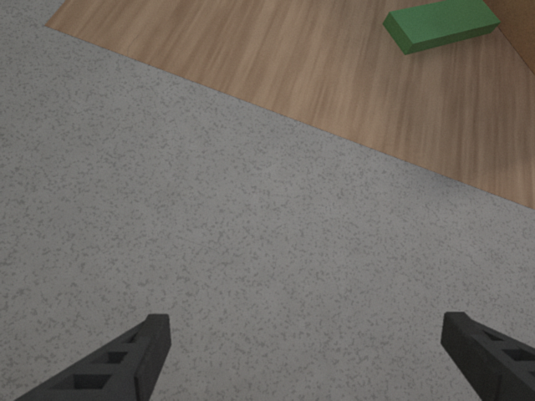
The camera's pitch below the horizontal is 64 degrees.
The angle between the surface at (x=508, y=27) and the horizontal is 90 degrees.
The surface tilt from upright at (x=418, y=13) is 90 degrees.
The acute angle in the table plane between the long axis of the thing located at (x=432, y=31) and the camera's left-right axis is 26 degrees.
